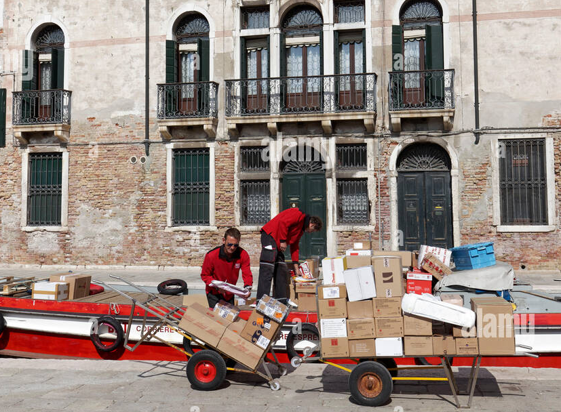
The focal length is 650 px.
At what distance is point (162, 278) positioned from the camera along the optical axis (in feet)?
55.6

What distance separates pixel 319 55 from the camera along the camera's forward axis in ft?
60.8

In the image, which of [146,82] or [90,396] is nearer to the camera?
[90,396]

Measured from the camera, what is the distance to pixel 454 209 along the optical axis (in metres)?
17.5

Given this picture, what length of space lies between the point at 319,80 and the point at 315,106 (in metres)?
0.80

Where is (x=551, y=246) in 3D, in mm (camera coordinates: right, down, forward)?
(7113, 1057, 16787)

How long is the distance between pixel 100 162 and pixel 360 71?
27.3ft

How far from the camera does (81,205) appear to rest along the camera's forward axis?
20.0 meters

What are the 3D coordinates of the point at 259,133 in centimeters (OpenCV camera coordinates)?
(-61, -210, 1872)

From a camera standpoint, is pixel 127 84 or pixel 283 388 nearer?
pixel 283 388

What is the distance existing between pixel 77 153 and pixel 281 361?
13424 millimetres

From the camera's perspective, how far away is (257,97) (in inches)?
739

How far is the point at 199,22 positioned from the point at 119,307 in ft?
39.7

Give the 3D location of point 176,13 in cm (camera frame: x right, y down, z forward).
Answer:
(-314, -578, 1928)

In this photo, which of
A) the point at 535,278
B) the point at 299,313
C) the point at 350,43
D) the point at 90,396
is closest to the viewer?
the point at 90,396

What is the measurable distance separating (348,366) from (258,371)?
3.12 ft

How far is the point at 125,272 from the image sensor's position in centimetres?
1887

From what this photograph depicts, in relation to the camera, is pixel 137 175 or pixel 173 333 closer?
pixel 173 333

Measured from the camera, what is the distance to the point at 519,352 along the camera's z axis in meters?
6.94

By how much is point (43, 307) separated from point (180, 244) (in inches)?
361

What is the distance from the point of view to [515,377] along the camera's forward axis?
23.6 feet

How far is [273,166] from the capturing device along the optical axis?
18.5m

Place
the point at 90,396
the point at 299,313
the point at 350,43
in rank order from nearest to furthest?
the point at 90,396 → the point at 299,313 → the point at 350,43
